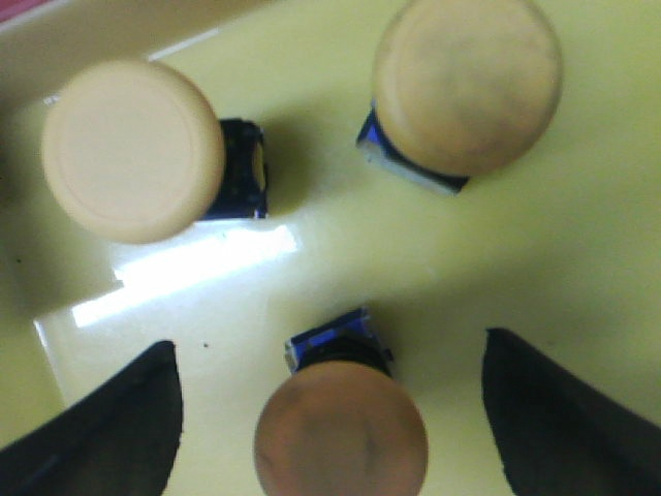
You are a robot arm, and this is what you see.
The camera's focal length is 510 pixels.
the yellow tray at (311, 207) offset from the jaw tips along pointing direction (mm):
78
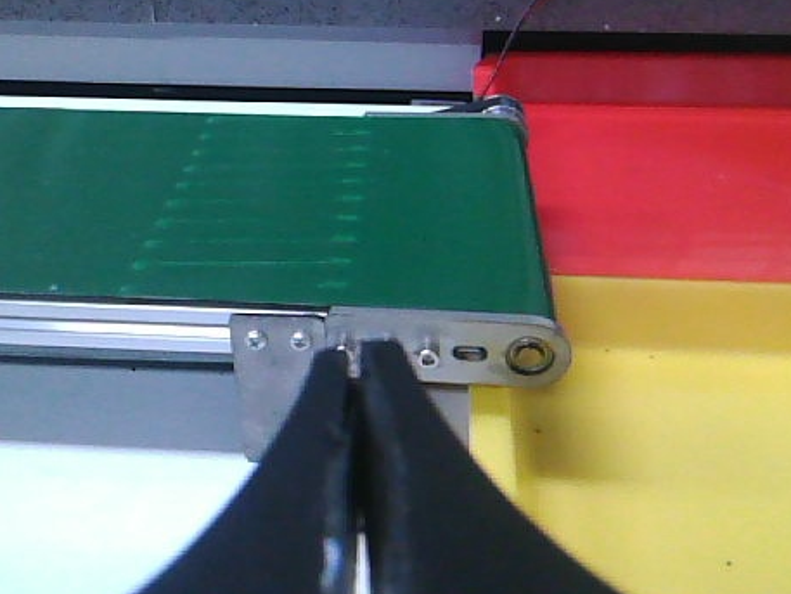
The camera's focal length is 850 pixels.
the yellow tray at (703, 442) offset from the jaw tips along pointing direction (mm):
171
